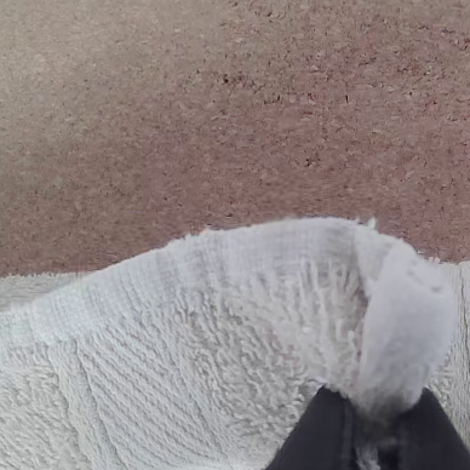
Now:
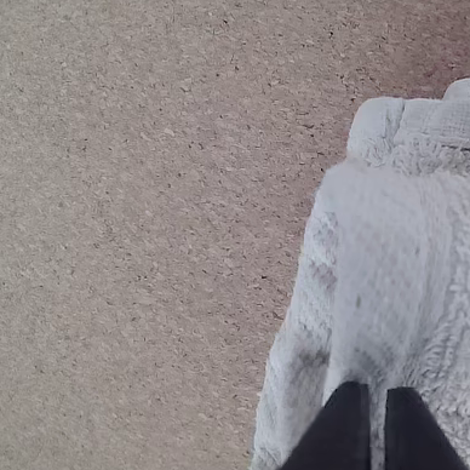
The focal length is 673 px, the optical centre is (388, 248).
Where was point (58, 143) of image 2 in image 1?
out of view
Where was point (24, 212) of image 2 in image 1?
out of view
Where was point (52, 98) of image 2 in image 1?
out of view
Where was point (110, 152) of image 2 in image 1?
out of view
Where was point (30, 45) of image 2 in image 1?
out of view
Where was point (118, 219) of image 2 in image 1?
out of view
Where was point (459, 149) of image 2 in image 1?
out of view
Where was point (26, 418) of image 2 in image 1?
out of view
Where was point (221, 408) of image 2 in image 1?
out of view
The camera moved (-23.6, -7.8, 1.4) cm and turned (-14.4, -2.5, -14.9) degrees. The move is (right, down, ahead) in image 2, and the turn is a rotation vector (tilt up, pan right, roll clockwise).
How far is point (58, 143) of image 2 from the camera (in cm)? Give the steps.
Same point in image 1: out of view, so can't triangulate
Depth by eye ≈ 16.2 cm
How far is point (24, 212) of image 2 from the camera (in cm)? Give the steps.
Same point in image 1: out of view, so can't triangulate
Depth by eye ≈ 16.4 cm
